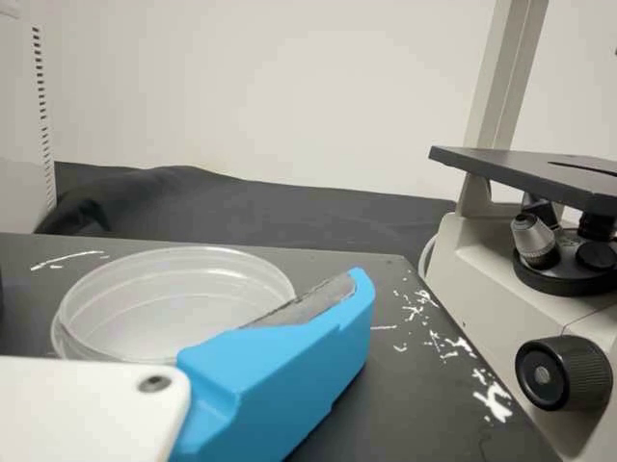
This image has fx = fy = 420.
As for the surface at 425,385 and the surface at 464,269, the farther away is the surface at 464,269.
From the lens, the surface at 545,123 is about 84.6 cm away.
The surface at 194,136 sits 94.8 cm from the camera.
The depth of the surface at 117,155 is 96.2 cm.
